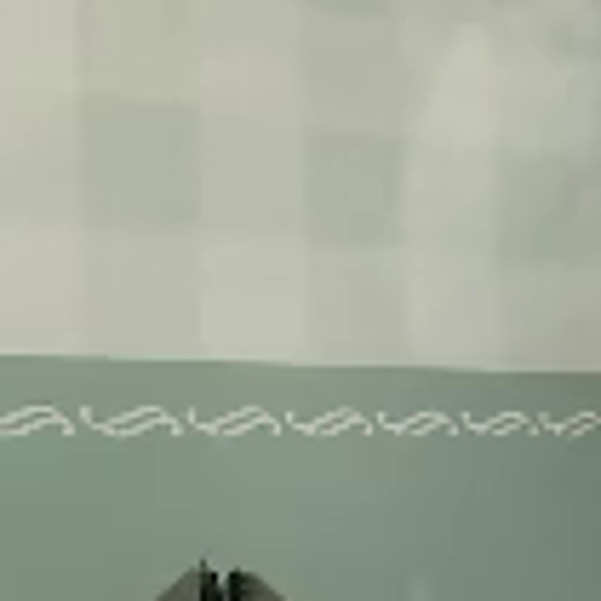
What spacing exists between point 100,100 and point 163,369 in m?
0.081

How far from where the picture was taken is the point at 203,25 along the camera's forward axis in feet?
1.417

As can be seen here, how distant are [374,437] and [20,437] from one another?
0.121 m

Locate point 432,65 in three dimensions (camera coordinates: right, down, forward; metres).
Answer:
(0.045, -0.080, 0.478)

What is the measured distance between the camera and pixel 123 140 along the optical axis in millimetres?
411

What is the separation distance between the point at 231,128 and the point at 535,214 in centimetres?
12.3

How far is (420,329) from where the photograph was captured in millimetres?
459

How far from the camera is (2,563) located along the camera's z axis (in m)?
0.370

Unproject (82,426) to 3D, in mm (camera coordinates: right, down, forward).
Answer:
(-62, 36, 390)

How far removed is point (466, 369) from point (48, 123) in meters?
0.163

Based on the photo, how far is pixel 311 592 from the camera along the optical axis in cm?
42.2

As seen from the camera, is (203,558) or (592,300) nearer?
(203,558)

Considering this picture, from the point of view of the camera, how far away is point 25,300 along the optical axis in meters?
0.387

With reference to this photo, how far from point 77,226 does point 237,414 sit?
0.075 m

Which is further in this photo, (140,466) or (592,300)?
(592,300)

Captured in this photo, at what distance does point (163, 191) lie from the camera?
41.6 centimetres

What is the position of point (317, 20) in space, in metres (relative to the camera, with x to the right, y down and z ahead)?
(0.005, -0.091, 0.455)

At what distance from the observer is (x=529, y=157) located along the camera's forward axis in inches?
19.52

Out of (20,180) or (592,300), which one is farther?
(592,300)

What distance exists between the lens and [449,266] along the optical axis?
470 mm

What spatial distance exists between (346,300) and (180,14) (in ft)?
0.338
